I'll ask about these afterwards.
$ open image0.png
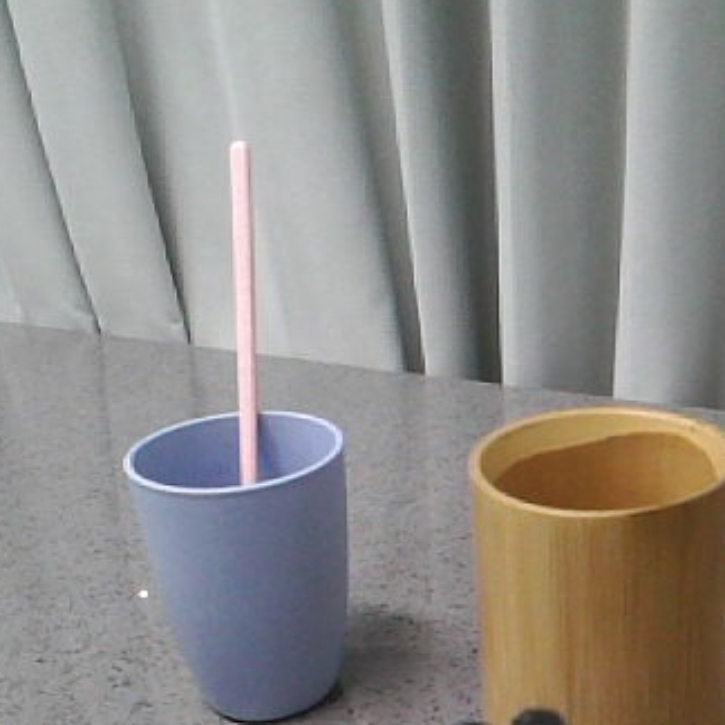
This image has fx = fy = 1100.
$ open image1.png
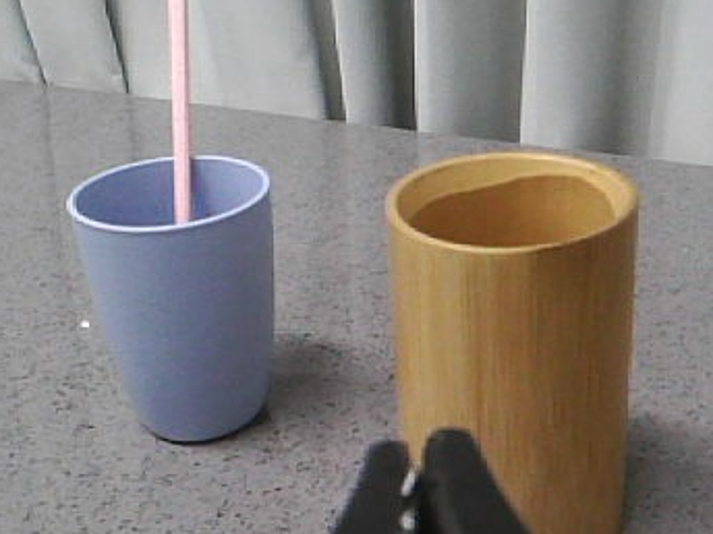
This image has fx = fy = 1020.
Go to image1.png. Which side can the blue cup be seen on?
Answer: Left
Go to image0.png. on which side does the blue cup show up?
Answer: Left
